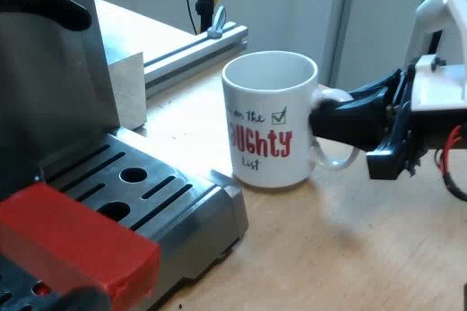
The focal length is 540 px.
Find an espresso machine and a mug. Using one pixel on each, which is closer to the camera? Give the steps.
Espresso machine: pixel (40, 72), depth: about 36.1 cm
Mug: pixel (270, 121), depth: about 43.4 cm
Comparison: 36.1 < 43.4
Closer to the camera: espresso machine
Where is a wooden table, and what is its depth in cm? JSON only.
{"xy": [345, 278], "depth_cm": 42.0}
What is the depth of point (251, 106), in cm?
42.7
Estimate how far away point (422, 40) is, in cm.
134.6
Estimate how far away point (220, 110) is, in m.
0.600
